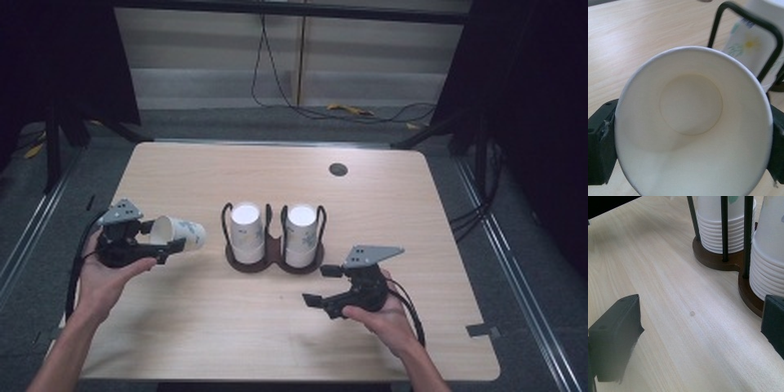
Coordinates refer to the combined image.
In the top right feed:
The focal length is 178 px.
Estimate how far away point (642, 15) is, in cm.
38.1
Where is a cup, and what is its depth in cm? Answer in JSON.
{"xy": [694, 122], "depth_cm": 11.2}
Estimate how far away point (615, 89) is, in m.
0.245
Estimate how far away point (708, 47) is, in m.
0.199
